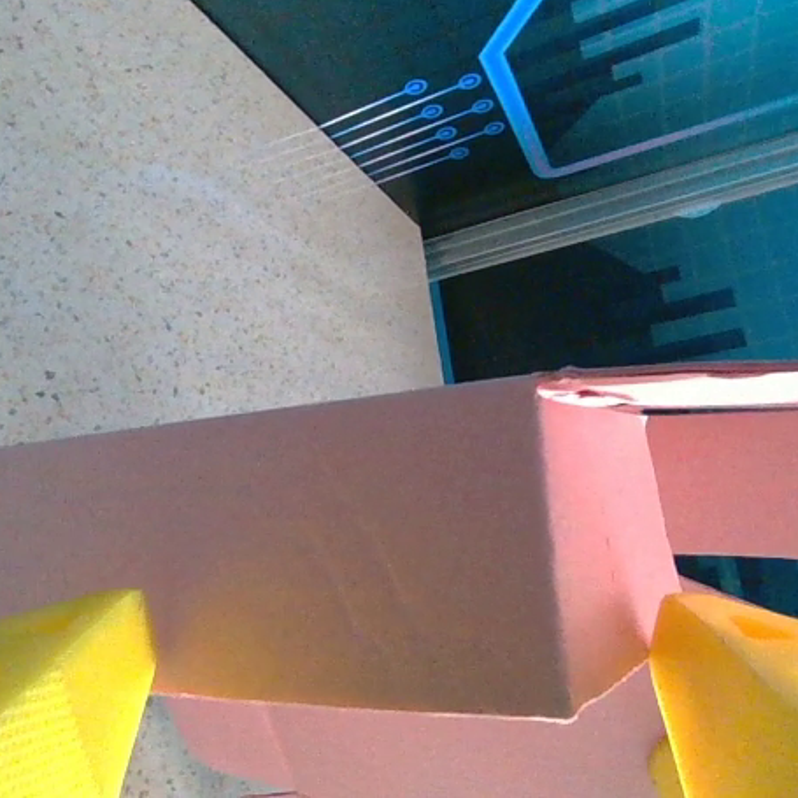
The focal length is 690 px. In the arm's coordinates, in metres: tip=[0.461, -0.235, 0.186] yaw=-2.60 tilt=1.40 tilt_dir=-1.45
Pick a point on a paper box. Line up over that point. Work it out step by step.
Paper box: at (358, 555)
Where the gripper would land: (400, 626)
Error right in the image ≈ -0.014 m
Error up in the image ≈ 0.005 m
Image right, in the arm's axes = (cos(yaw), sin(yaw)) = (cos(-2.60), sin(-2.60)) = (-0.857, -0.516)
Image up, in the arm's axes = (-sin(yaw), cos(yaw)) = (0.516, -0.857)
Move = error right · image right + error up · image up = -0.014 · (-0.857, -0.516) + 0.005 · (0.516, -0.857) = (0.015, 0.003) m
New position = tip + move = (0.461, -0.235) + (0.015, 0.003) = (0.476, -0.232) m
Distance to move = √(0.015² + 0.003²) = 0.015 m
Lined up before moving (within 0.02 m)? 0.015 < 0.02, so yes
